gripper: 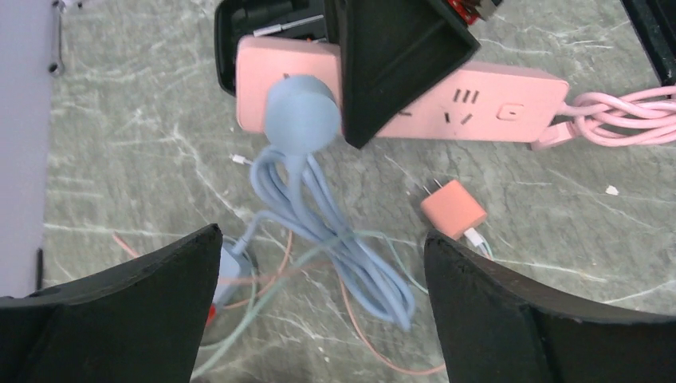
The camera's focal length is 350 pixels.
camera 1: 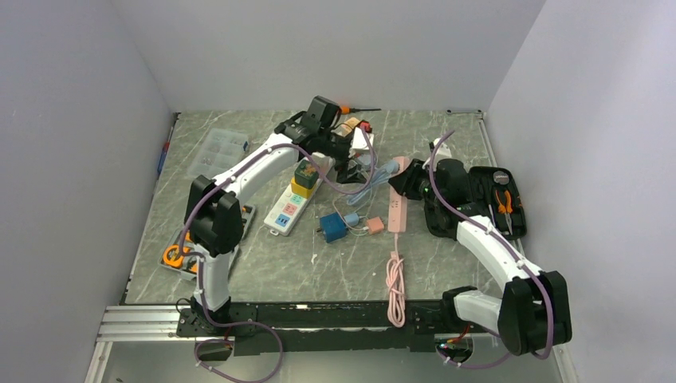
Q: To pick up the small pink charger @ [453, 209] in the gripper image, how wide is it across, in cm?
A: ~4.3 cm.
